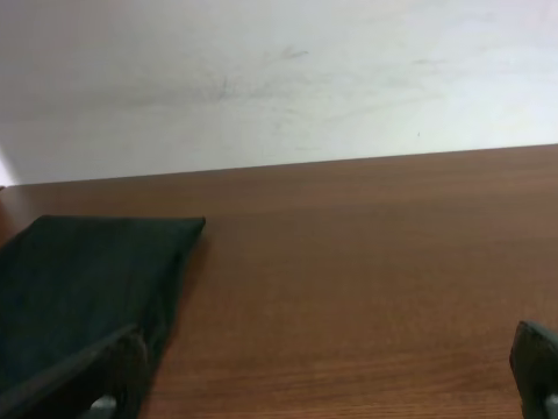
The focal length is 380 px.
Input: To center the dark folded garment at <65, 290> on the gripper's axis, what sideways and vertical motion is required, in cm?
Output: The in-plane displacement from the gripper axis to the dark folded garment at <65, 290> amounts to 25.3 cm to the left and 15.2 cm down.
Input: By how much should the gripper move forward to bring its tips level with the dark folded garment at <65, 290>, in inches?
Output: 8.4 in.
